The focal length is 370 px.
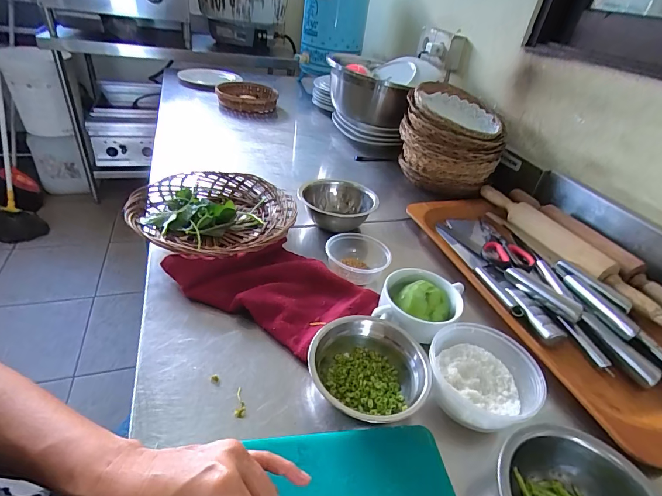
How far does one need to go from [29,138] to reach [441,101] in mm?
2181

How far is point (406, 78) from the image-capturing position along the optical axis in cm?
116.5

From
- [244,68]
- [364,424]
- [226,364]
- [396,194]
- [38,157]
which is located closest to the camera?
[364,424]

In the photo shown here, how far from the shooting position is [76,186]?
80.82 inches

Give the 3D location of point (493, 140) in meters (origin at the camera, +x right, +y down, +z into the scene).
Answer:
(0.354, -0.233, 0.797)

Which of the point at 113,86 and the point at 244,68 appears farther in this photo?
the point at 113,86

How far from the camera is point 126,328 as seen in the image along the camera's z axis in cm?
147.7

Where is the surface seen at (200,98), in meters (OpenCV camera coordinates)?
(-0.421, -0.482, 1.182)

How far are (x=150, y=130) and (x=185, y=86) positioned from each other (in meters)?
0.741

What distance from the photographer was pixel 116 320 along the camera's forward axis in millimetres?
1491

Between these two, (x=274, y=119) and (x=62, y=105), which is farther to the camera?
(x=62, y=105)

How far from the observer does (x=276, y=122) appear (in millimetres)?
1114

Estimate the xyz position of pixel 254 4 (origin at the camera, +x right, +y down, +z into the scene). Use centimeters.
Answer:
(-36.0, -114.7, 173.0)

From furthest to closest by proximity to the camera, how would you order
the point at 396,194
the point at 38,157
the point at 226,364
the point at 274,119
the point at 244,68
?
the point at 38,157
the point at 244,68
the point at 274,119
the point at 396,194
the point at 226,364

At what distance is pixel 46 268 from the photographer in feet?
5.402

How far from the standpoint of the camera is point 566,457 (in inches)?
13.10

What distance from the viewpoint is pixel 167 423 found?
1.153 ft

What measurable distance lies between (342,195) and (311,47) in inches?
42.58

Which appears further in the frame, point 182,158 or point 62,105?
point 62,105

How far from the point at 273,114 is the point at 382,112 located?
13.41 inches

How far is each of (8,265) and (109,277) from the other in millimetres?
446

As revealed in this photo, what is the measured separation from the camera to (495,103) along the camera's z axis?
1029 mm

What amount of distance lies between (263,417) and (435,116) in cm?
66.6
